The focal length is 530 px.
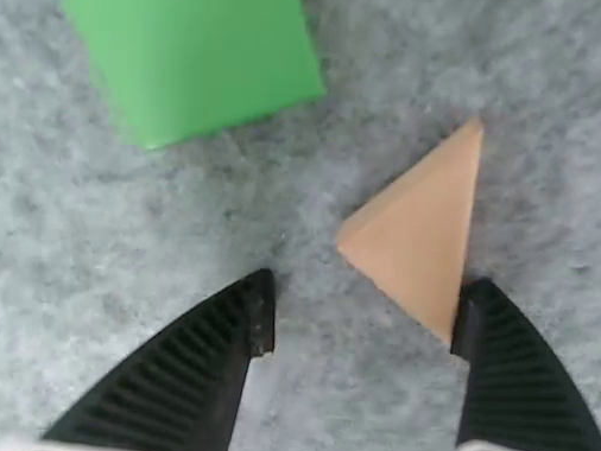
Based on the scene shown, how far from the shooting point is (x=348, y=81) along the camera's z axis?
98mm

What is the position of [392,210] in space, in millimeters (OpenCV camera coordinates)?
(18, -3, 104)

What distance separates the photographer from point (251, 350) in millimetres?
114

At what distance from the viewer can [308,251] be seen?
4.62 inches

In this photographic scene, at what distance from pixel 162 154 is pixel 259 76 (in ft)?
0.10

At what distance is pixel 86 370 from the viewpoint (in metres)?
0.14

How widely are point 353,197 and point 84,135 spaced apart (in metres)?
0.06

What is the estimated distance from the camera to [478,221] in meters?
0.11

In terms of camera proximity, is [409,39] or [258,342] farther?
[258,342]

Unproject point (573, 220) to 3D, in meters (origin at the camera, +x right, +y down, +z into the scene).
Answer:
(0.056, -0.001, 0.110)

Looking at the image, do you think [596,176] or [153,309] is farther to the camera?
[153,309]

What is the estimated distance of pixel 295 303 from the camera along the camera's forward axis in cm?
12.5

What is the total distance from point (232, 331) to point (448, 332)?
47mm

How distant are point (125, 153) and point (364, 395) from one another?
0.273 feet

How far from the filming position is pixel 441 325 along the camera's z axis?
0.12 m

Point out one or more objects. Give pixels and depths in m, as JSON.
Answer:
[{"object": "green square", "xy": [185, 23], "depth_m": 0.086}, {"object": "small tan triangle", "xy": [417, 232], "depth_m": 0.104}]

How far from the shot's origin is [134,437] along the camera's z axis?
0.08m
